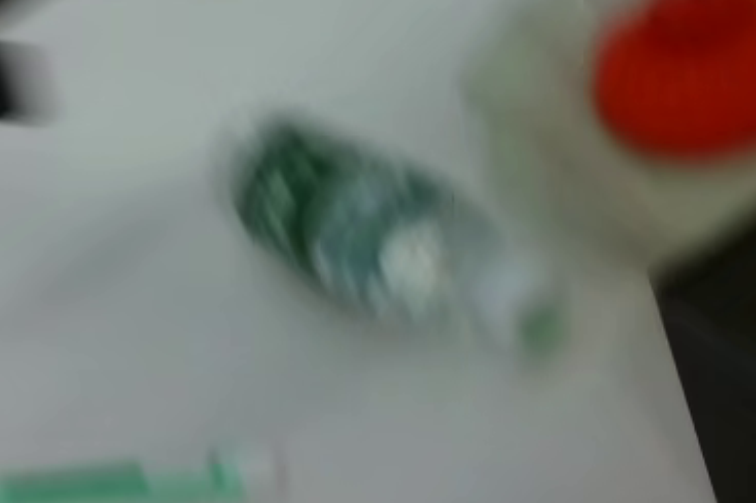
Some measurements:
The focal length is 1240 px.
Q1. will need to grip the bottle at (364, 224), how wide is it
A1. 5.6 cm

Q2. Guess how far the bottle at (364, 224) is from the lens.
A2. 46.2 cm

